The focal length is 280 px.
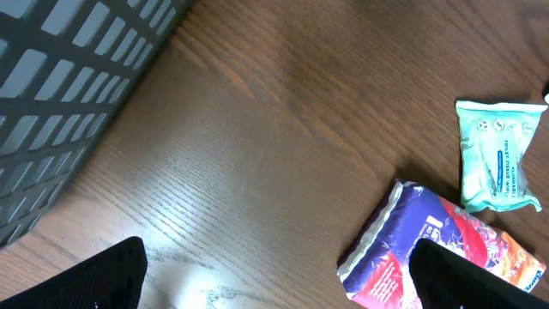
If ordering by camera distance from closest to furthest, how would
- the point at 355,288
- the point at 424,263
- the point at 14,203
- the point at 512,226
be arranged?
the point at 424,263 < the point at 14,203 < the point at 355,288 < the point at 512,226

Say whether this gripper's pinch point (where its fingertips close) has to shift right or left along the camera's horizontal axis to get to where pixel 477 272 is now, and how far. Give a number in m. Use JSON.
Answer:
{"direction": "right", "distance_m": 0.050}

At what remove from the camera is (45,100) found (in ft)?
0.546

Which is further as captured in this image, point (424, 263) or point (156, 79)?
point (156, 79)

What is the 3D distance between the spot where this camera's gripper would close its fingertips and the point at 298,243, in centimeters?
23.3

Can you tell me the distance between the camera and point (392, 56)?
305mm

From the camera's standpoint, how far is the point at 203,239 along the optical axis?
0.309 metres

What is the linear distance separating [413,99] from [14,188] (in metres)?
0.368

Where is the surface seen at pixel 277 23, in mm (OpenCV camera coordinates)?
(1, -139, 294)

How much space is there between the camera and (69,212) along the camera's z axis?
11.64 inches

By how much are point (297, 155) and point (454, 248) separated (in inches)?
7.02

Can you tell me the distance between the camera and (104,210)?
0.978 ft

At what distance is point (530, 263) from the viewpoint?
30.9cm

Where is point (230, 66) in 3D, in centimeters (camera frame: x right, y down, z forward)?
(-4.9, -9.4, 29.4)

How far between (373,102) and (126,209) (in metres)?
0.295

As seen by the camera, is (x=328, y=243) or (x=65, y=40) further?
(x=328, y=243)

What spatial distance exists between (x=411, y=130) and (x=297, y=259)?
196 mm

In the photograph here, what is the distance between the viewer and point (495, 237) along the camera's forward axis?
0.278 metres

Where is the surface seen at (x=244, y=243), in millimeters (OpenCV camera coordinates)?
(-37, 99, 312)

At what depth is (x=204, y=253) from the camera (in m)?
0.310

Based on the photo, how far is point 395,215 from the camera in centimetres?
27.6

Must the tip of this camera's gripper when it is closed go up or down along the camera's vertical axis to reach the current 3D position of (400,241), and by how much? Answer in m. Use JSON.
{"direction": "down", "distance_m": 0.050}

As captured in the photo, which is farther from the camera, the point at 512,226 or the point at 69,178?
the point at 512,226

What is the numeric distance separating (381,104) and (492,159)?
0.129 meters

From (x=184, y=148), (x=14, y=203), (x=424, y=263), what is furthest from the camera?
(x=184, y=148)

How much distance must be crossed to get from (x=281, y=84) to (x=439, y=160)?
20.1 centimetres

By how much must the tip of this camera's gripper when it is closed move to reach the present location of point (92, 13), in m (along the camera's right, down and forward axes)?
(-0.105, -0.115, 0.062)
